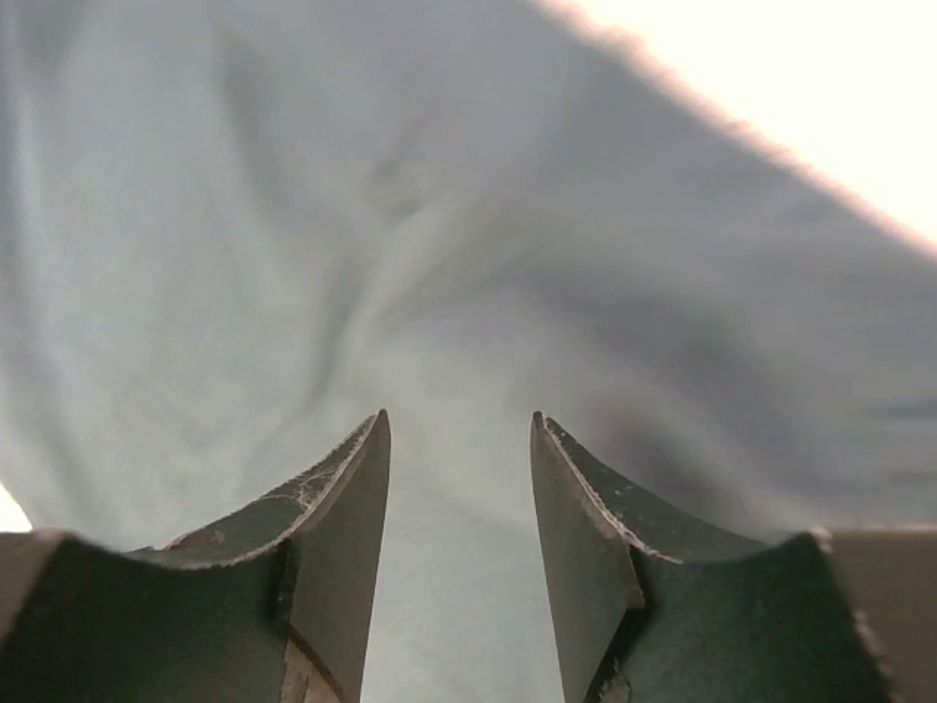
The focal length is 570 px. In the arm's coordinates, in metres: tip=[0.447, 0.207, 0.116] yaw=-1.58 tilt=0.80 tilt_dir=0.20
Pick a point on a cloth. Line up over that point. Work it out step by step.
Cloth: at (290, 218)
Where the gripper would land: (509, 378)
Error right in the image ≈ -0.101 m
Error up in the image ≈ 0.072 m
Image right, in the arm's axes = (cos(yaw), sin(yaw)) = (cos(-1.58), sin(-1.58)) = (-0.009, -1.000)
Image up, in the arm's axes = (-sin(yaw), cos(yaw)) = (1.000, -0.009)
Move = error right * image right + error up * image up = -0.101 * (-0.009, -1.000) + 0.072 * (1.000, -0.009) = (0.073, 0.100) m
New position = tip + move = (0.447, 0.207) + (0.073, 0.100) = (0.520, 0.307) m
Distance to move = sqrt(0.073^2 + 0.100^2) = 0.124 m
Lined up to begin with (within 0.02 m)? 0.124 >= 0.02, so no
